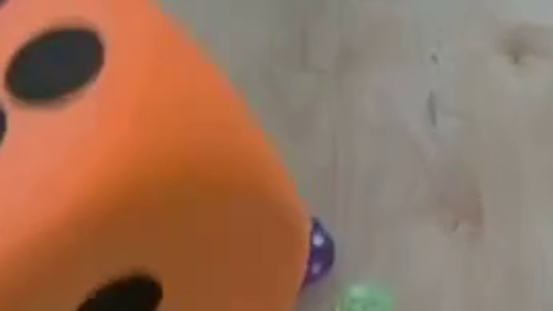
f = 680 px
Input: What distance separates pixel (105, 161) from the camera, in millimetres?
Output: 103 millimetres
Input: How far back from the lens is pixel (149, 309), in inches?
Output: 4.8 inches
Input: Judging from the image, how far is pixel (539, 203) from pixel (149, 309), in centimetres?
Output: 12.2 centimetres
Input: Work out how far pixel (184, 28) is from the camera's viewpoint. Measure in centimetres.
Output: 24.5 centimetres
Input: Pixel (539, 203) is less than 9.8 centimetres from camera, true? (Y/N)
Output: N
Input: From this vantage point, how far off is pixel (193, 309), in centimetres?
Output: 12.9 centimetres
